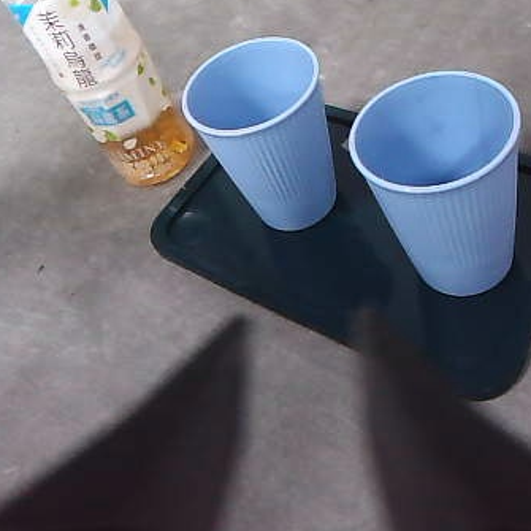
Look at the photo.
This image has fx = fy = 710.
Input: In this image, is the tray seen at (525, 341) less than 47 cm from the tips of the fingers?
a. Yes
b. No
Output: a.
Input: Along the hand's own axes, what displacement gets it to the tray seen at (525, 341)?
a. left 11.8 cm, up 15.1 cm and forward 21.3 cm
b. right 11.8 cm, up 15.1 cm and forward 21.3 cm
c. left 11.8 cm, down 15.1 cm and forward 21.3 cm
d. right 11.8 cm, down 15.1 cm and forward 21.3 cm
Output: d.
